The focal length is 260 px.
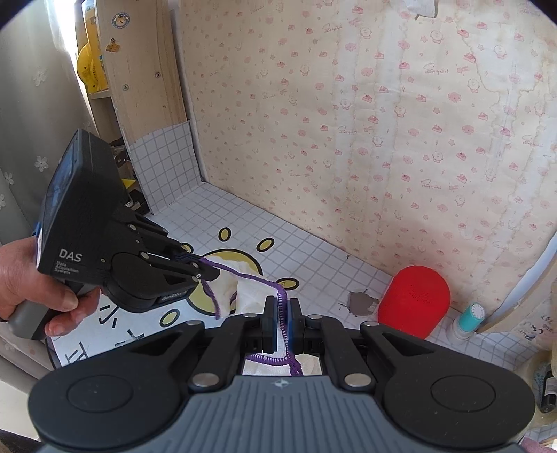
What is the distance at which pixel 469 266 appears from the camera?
25.3 centimetres

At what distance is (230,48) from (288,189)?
234 mm

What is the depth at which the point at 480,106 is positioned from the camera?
0.15 meters

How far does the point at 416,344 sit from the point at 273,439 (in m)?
0.05

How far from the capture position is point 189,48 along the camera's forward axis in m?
0.32

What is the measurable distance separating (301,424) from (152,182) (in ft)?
1.63

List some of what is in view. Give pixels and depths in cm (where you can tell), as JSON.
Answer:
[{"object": "towel", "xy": [249, 289]}, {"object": "teal-capped bottle", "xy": [468, 321], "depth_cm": 24.2}]

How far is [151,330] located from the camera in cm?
30.8

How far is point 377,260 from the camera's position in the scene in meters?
0.37

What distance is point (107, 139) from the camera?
48.9 cm

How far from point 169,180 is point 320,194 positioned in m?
0.30

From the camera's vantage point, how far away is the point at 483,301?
263 millimetres

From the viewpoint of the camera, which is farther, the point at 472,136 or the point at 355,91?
the point at 355,91

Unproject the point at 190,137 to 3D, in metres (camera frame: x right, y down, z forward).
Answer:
(-0.180, -0.208, 0.467)

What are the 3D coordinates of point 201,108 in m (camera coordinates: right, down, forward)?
(-0.138, -0.233, 0.395)

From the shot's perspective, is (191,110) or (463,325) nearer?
(463,325)

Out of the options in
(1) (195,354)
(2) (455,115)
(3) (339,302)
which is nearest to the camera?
(1) (195,354)

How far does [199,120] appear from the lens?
0.42 metres
